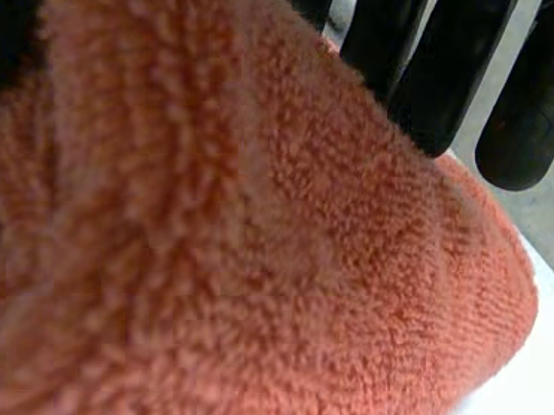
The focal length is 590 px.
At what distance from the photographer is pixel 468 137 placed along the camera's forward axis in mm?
689

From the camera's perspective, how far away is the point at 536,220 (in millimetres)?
613

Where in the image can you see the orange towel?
[237, 313]

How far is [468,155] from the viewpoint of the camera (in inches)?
26.85

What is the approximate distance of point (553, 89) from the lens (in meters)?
0.109

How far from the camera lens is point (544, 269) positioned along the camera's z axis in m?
0.559

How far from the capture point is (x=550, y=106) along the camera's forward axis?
0.109 metres
